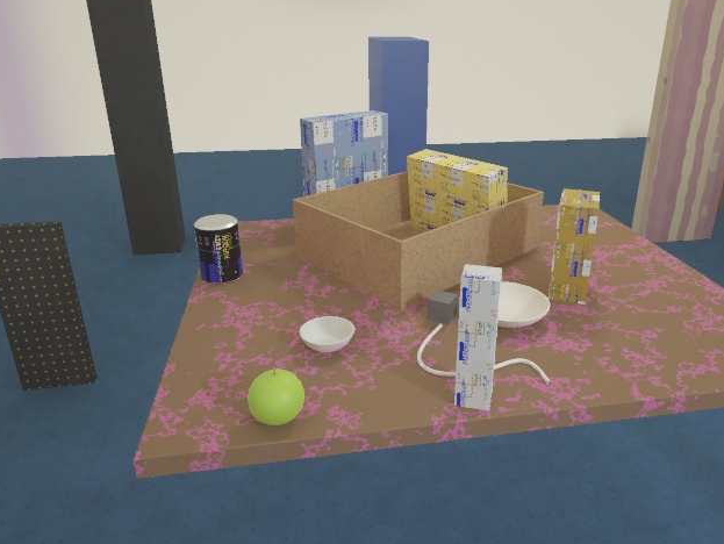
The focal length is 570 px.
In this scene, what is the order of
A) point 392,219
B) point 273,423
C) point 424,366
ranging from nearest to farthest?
point 273,423 → point 424,366 → point 392,219

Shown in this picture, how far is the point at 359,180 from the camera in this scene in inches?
48.32

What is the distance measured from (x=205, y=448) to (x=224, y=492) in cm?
100.8

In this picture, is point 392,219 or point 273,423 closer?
point 273,423

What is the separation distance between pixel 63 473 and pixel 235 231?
107.5cm

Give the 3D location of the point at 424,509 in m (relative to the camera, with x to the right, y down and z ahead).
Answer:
(0.163, 0.610, 1.494)

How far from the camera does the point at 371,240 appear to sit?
94.8 cm

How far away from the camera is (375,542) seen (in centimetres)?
141.3

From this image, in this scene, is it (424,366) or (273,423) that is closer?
(273,423)

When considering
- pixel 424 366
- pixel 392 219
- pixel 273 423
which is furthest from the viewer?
pixel 392 219

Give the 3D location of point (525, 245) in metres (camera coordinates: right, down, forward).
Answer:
(0.334, -0.054, 1.141)

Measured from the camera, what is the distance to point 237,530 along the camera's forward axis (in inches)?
57.56

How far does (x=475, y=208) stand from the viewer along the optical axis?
3.644ft

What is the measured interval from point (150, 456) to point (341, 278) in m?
0.48

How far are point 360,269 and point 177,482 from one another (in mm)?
980

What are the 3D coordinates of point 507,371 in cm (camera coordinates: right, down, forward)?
(19.9, 13.6, 77.8)

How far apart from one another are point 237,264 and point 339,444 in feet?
1.53

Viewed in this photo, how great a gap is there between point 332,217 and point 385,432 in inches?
17.51

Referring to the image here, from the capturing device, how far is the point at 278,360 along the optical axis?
2.682ft

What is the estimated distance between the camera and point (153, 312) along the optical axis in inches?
98.11

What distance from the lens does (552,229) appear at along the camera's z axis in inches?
49.77

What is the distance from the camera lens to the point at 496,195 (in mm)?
1091
